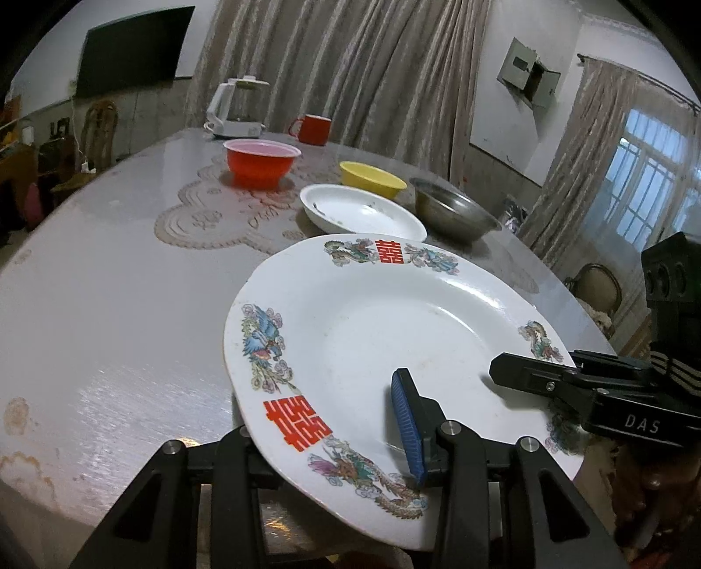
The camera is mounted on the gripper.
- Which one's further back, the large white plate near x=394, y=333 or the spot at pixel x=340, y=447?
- The large white plate near x=394, y=333
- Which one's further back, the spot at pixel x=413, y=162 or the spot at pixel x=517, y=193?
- The spot at pixel x=517, y=193
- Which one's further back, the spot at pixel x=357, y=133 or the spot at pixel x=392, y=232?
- The spot at pixel x=357, y=133
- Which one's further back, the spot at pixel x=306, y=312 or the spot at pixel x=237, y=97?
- The spot at pixel x=237, y=97
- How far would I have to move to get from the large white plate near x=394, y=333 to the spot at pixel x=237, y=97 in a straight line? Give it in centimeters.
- Roughly 196.5cm
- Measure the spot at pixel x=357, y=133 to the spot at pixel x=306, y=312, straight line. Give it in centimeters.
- Roughly 199.8cm
